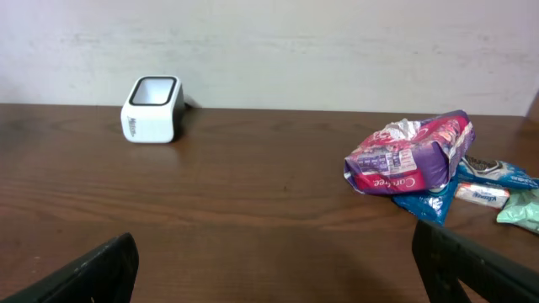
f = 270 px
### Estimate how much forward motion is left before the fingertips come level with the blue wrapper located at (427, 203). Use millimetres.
About 200 millimetres.

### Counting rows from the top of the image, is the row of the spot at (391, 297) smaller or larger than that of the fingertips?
The row number is larger for the spot at (391, 297).

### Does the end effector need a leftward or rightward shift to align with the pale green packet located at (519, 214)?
For the pale green packet located at (519, 214), it's right.

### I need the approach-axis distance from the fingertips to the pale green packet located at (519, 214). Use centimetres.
Estimated 18.4 centimetres.

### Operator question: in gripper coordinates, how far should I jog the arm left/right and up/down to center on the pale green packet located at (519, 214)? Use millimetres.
The alignment correction needed for the pale green packet located at (519, 214) in the end effector's frame is 289 millimetres to the right and 125 millimetres down.

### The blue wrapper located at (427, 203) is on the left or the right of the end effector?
For the blue wrapper located at (427, 203), it's right.

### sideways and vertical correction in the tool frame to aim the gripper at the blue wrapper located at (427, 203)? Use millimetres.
The in-plane displacement from the gripper axis to the blue wrapper located at (427, 203) amounts to 192 millimetres to the right and 122 millimetres down.

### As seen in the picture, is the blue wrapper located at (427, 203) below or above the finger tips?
In the picture, the blue wrapper located at (427, 203) is above the finger tips.

